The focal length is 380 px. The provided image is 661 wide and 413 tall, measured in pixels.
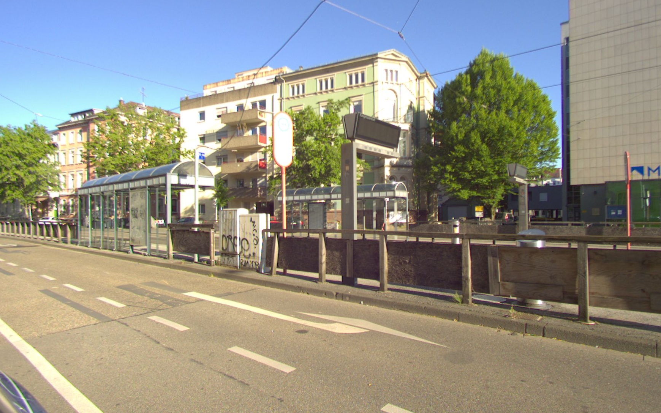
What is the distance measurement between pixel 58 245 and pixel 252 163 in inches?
923

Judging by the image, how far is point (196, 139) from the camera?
152 ft

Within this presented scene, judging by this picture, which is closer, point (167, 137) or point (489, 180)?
point (489, 180)

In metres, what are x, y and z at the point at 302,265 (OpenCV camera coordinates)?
(-0.58, 1.18, 7.75)

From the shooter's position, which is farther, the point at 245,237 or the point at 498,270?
the point at 245,237

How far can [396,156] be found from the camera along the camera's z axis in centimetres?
838

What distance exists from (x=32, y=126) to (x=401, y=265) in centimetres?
6874

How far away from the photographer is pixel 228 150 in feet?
140

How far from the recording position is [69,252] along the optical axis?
15360 mm

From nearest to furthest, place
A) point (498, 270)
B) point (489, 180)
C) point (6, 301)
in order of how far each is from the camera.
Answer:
point (498, 270), point (6, 301), point (489, 180)

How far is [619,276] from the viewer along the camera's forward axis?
449cm

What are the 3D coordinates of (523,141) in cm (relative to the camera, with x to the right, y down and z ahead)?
(1433, -468, 2844)

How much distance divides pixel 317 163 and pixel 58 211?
5195 cm

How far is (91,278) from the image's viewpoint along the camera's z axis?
29.3 feet

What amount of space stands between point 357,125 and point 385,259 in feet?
8.33

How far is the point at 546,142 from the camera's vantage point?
31.2 meters

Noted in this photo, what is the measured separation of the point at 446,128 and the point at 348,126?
2921 cm

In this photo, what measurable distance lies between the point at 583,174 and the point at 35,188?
68108 millimetres

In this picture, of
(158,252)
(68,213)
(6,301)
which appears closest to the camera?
(6,301)

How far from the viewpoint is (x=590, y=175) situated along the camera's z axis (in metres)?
33.3

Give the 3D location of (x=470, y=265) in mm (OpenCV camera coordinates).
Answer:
(2001, 813, 5449)

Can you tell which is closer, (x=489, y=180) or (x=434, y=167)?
(x=489, y=180)

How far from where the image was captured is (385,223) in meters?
20.3
